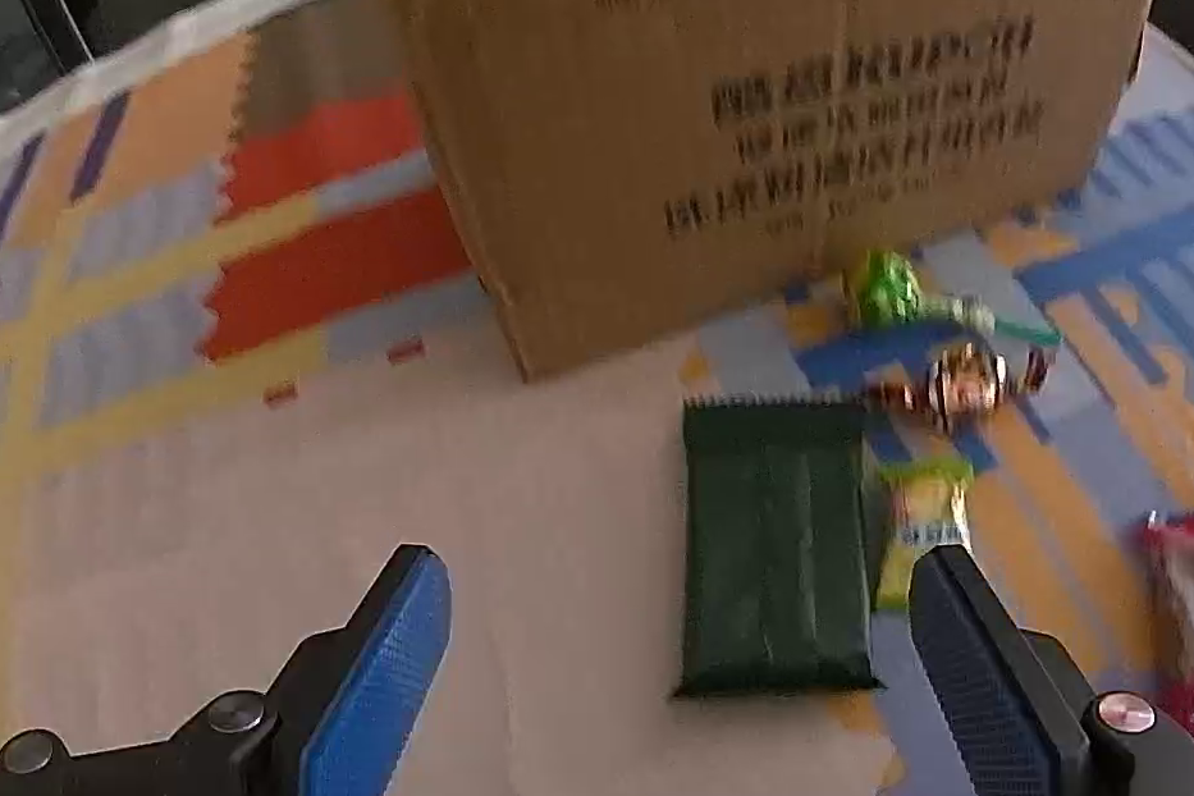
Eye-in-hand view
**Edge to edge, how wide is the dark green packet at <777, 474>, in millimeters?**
Around 46 mm, I'd say.

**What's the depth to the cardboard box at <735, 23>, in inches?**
6.6 in, roughly.

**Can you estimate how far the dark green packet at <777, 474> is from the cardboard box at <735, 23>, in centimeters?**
About 11.8 cm.

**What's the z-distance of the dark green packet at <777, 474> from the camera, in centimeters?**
About 21.3 cm.

